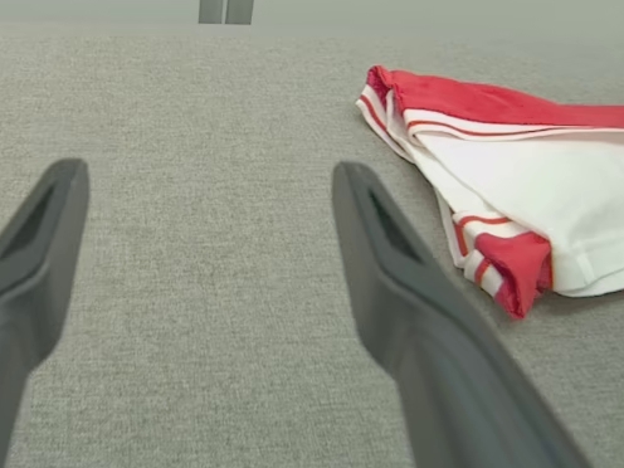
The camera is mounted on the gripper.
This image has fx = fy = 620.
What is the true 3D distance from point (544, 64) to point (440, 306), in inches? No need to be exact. 20 inches
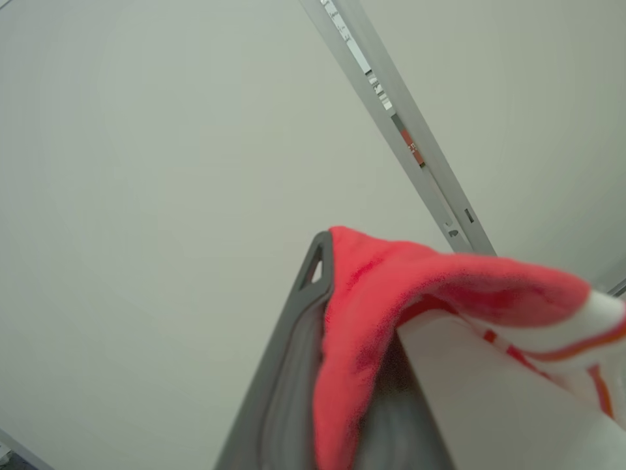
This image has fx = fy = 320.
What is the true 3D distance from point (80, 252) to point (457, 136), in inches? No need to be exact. 29 inches
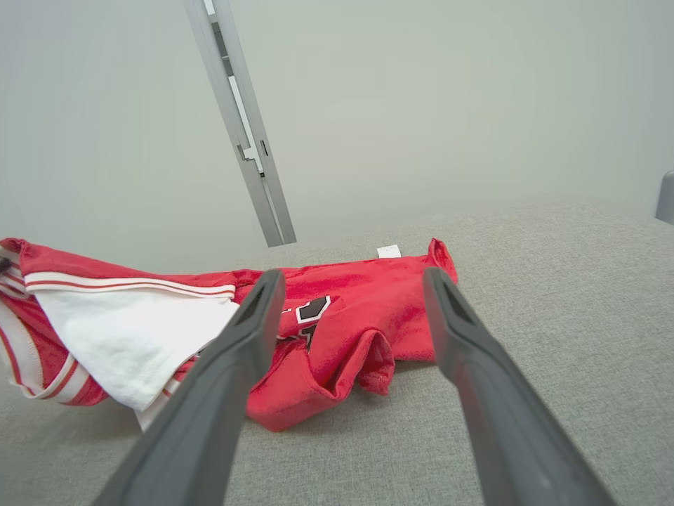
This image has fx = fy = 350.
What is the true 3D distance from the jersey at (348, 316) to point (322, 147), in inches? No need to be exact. 24 inches
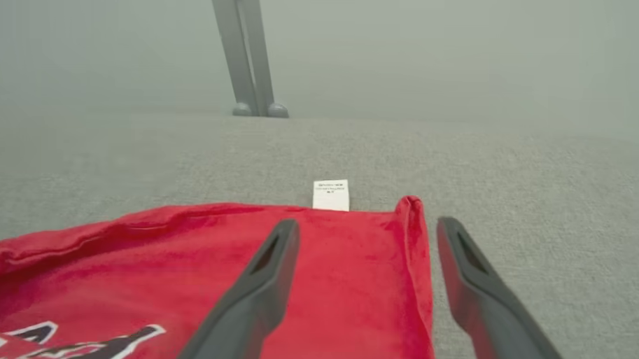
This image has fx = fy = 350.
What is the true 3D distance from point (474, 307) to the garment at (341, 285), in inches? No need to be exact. 5 inches
